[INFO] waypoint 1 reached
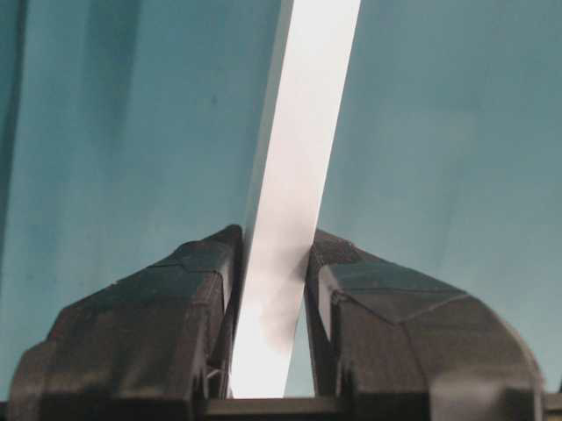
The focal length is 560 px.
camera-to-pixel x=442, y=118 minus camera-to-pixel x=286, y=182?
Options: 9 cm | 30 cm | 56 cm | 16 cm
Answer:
30 cm
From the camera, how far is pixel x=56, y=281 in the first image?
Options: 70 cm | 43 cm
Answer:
43 cm
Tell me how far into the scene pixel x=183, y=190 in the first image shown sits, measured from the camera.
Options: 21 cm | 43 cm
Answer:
43 cm
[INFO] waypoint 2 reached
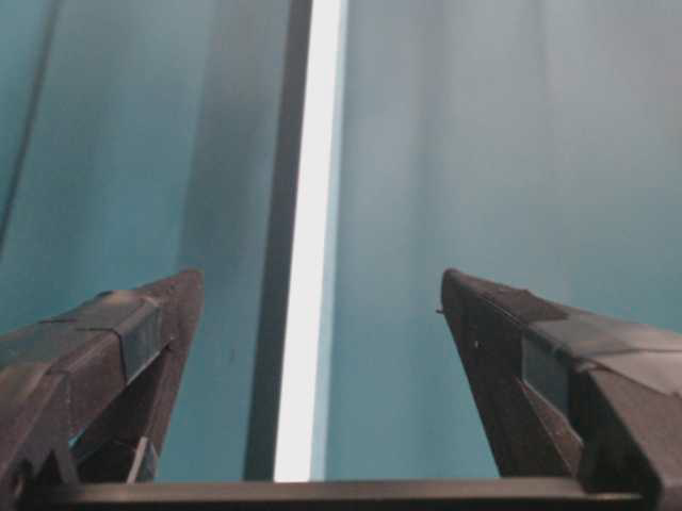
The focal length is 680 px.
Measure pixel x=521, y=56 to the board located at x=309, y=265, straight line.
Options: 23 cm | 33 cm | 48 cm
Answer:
23 cm
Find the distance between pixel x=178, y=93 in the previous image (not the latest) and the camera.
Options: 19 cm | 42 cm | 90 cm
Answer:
42 cm
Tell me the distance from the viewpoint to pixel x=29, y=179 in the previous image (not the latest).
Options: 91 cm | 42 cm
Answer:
42 cm
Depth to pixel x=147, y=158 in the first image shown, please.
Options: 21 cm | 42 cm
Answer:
42 cm
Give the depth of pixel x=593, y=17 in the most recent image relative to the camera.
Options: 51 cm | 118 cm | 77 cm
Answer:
51 cm
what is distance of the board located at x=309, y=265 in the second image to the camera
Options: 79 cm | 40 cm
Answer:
40 cm
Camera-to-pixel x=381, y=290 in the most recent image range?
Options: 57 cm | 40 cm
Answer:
40 cm
